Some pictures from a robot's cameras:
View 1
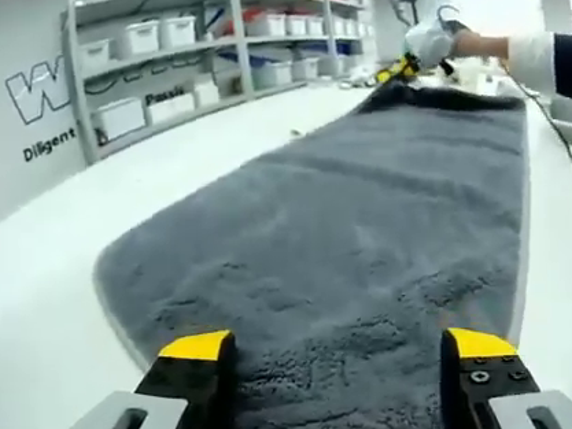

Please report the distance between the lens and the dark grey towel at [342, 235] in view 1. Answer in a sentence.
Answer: Along the camera's viewing axis, the dark grey towel at [342, 235] in view 1 is 19.3 cm out.
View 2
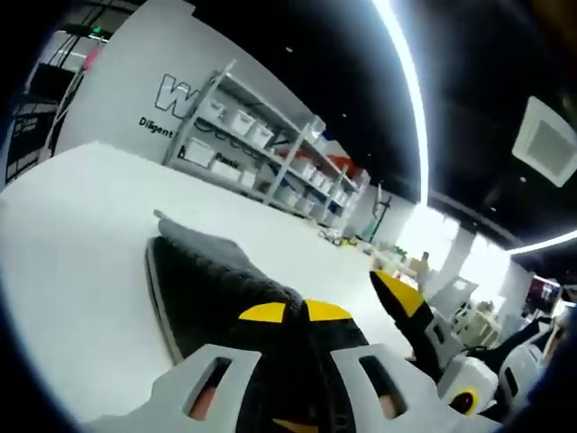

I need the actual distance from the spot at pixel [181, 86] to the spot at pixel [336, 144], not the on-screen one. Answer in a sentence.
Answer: In the real scene, the spot at pixel [181, 86] and the spot at pixel [336, 144] are separated by 363.8 cm, point to point.
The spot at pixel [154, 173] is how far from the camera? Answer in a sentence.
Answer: The z-distance from the camera to the spot at pixel [154, 173] is 60.4 cm.
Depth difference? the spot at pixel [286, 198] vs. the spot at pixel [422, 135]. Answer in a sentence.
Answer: The spot at pixel [286, 198] is farther from the camera than the spot at pixel [422, 135] by 120.4 cm.
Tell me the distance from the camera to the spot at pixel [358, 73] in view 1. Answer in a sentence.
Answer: The range from the camera to the spot at pixel [358, 73] in view 1 is 110.0 cm.
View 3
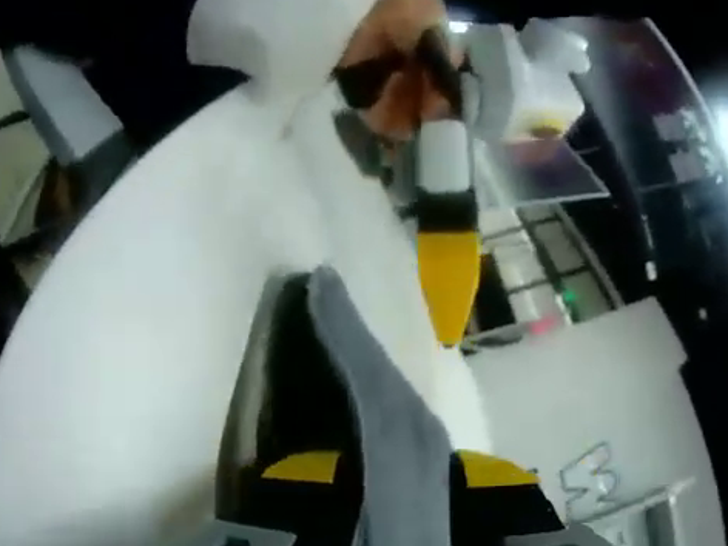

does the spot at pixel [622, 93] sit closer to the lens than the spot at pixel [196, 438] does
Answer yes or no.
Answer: No.
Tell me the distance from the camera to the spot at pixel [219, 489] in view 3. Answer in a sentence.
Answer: The distance between the lens and the spot at pixel [219, 489] in view 3 is 8.0 cm.
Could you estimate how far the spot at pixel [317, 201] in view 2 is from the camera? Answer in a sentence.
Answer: The distance between the camera and the spot at pixel [317, 201] in view 2 comes out to 446.6 cm.
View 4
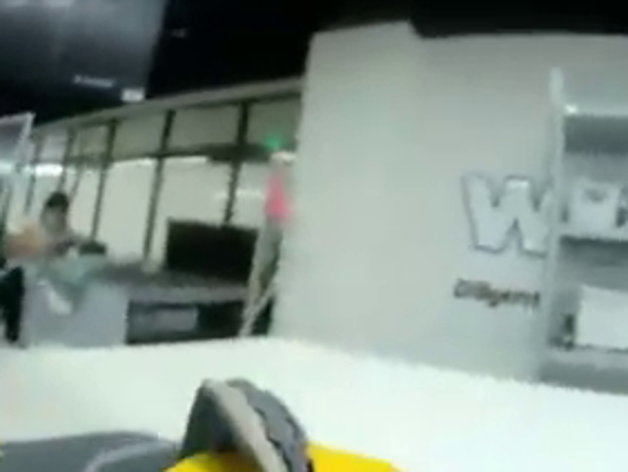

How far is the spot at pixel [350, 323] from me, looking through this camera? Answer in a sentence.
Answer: The spot at pixel [350, 323] lies at roughly 295.4 cm from the camera.
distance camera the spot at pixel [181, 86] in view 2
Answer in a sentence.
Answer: The spot at pixel [181, 86] in view 2 appears at a camera distance of 177.2 cm.
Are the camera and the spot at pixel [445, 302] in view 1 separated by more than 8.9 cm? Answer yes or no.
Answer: Yes.
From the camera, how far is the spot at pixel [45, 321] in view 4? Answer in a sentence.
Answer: The spot at pixel [45, 321] in view 4 is at a depth of 231.0 cm.
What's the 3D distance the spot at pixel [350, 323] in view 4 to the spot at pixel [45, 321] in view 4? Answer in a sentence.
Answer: The segment joining the spot at pixel [350, 323] in view 4 and the spot at pixel [45, 321] in view 4 has a length of 184.3 cm.
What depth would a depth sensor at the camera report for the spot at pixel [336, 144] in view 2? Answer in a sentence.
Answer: Seen from the camera, the spot at pixel [336, 144] in view 2 lies at a depth of 437.0 cm.
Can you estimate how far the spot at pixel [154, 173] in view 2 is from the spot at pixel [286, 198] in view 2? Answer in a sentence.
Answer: Going straight from the spot at pixel [286, 198] in view 2 to the spot at pixel [154, 173] in view 2 covers 275.1 cm.
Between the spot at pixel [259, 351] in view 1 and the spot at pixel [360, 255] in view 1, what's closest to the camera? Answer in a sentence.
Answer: Of the spot at pixel [259, 351] in view 1 and the spot at pixel [360, 255] in view 1, the lower depth value goes to the spot at pixel [259, 351] in view 1.
